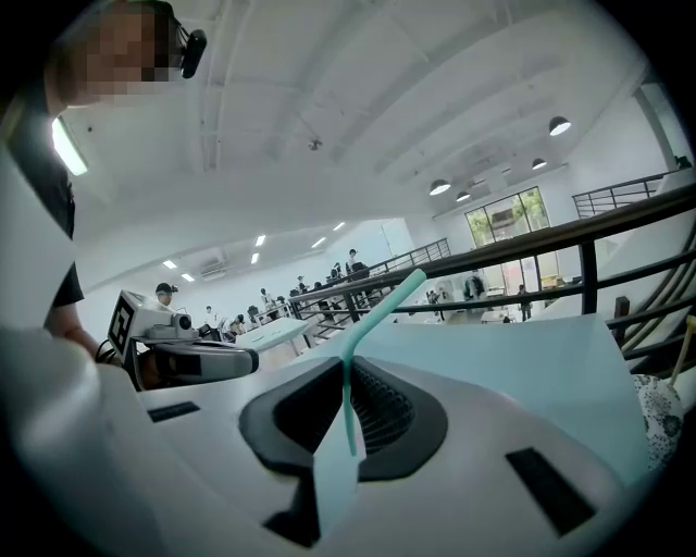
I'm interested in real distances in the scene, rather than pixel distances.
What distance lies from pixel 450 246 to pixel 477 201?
2135 mm

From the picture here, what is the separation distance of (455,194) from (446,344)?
7.306 m

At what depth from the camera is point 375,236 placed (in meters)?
5.593

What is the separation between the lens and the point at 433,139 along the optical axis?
10.639 feet

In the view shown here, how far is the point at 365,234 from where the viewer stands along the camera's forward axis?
572.0 cm

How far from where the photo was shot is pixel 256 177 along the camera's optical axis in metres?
2.525

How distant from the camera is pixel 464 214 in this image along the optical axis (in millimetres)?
5596

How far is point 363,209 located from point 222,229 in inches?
130.21

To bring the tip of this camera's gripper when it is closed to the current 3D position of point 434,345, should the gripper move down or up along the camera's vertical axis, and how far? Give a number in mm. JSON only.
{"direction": "down", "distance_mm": 218}

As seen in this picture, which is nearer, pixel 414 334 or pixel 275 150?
pixel 414 334

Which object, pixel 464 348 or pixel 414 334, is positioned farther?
pixel 414 334

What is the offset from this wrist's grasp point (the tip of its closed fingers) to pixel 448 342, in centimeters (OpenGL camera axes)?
(40.6, -20.0, -44.4)

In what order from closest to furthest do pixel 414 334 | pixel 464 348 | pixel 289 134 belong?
pixel 464 348 < pixel 414 334 < pixel 289 134

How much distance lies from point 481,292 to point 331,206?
799.8cm

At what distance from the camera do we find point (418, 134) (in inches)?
120.32

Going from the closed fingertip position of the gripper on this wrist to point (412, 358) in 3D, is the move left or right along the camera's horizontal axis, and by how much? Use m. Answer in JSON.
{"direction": "right", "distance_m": 0.257}

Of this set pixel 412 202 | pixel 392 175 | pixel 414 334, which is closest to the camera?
pixel 414 334

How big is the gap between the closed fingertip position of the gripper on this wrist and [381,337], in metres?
0.781

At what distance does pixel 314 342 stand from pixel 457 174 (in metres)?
7.223

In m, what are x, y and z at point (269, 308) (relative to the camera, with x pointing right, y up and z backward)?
(-2.595, -1.069, -5.209)

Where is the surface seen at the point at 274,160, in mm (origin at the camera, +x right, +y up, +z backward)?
(-1443, 2367, -2761)

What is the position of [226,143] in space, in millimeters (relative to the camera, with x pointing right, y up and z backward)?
(-1898, 2139, -1819)

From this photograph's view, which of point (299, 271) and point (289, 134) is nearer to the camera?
point (289, 134)

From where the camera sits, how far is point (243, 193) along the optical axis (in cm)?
237.6

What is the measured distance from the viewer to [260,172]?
2577 millimetres

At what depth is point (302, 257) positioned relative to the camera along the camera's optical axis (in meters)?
5.608

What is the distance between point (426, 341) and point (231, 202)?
10.316 feet
